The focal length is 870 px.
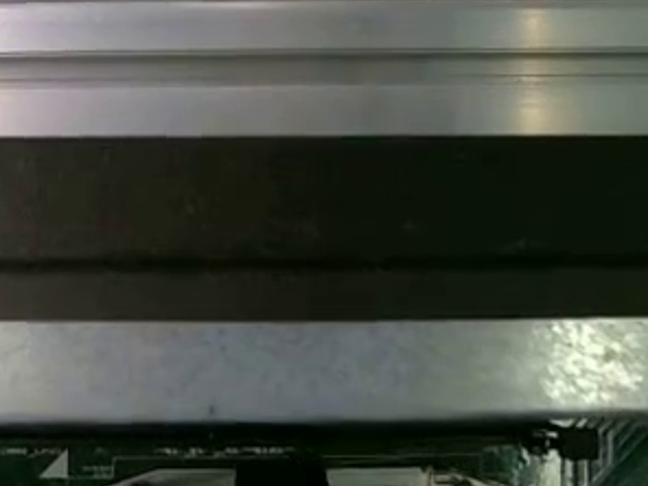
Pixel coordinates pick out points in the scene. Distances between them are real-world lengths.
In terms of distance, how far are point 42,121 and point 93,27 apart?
0.03 meters

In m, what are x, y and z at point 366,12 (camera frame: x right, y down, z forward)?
(0.012, -0.064, 0.237)

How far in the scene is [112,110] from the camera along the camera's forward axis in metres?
0.23

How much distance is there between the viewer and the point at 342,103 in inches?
9.35

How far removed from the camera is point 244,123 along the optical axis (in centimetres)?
23.5

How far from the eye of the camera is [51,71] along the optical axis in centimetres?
22.9

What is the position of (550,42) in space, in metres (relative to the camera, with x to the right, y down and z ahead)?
(0.062, -0.055, 0.242)

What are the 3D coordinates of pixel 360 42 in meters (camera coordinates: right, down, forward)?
(0.010, -0.055, 0.237)

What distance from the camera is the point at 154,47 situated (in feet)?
0.76

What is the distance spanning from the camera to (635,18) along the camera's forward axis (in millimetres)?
245

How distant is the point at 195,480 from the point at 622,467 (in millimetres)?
100

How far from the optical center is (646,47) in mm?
246

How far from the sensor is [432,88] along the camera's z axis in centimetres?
24.0

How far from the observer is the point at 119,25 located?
229mm
